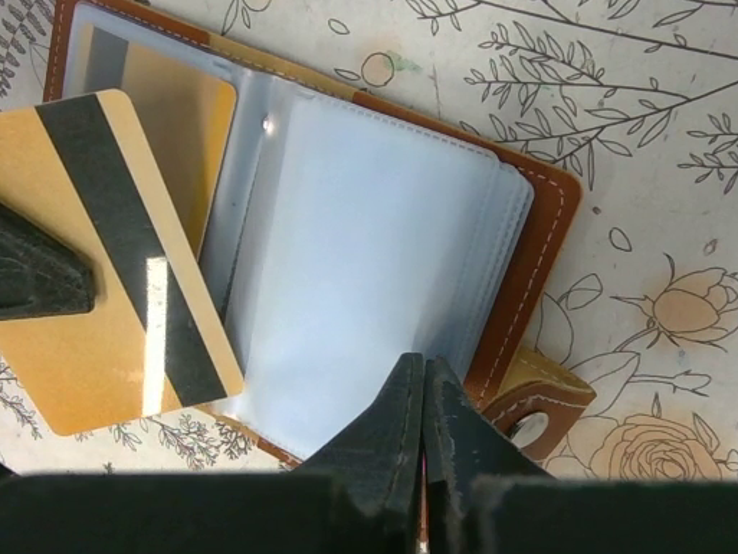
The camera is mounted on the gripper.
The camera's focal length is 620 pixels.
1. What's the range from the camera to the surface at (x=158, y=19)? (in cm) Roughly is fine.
Approx. 17 cm
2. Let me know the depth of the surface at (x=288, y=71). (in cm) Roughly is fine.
Approx. 16 cm
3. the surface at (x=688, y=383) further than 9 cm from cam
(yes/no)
Yes
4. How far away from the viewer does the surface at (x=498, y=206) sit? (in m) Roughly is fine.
Approx. 0.14 m
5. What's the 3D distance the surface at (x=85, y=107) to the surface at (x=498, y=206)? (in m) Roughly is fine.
Approx. 0.09 m
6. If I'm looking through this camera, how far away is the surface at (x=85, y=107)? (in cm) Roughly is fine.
Approx. 14 cm
